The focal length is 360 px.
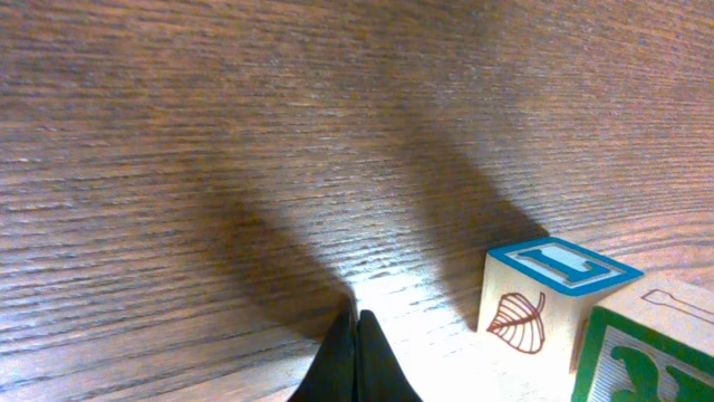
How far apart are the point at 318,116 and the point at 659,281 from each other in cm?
9.5

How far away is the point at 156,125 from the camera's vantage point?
6.9 cm

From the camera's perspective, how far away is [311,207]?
0.09m

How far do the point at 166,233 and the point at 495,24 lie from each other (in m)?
0.09

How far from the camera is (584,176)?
0.401ft

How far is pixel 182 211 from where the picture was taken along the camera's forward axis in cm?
7.4

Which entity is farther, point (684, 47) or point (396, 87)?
point (684, 47)

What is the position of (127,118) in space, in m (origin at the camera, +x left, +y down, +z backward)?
(0.043, -0.015, -0.067)

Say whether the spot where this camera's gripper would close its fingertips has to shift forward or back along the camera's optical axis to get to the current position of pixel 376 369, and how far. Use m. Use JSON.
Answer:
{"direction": "back", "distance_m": 0.029}

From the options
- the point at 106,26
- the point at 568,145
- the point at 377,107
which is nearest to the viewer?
the point at 106,26

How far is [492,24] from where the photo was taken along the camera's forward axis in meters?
0.09

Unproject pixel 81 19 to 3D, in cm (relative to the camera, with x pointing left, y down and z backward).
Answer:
(4.7, -3.1, -6.0)

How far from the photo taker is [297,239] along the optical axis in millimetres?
86

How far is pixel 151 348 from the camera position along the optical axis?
0.08m

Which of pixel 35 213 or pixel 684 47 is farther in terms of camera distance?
pixel 684 47

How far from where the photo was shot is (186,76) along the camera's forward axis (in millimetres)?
69

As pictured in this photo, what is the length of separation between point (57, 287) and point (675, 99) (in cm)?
19.3

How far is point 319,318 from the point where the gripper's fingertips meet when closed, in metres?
0.01

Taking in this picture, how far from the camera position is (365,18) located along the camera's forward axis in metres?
0.08

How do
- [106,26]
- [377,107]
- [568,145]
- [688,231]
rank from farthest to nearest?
[688,231], [568,145], [377,107], [106,26]

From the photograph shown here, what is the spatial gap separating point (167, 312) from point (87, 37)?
0.06 meters

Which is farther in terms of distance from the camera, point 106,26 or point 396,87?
point 396,87

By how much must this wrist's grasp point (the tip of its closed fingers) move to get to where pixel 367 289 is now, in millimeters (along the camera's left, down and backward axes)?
(-4, -10, -3)

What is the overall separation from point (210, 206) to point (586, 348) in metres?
0.09

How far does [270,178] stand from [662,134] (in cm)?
14.5

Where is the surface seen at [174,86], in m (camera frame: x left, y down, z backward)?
(0.035, -0.022, -0.068)

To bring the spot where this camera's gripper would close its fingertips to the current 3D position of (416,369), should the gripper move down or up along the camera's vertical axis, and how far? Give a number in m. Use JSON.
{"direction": "down", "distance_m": 0.019}
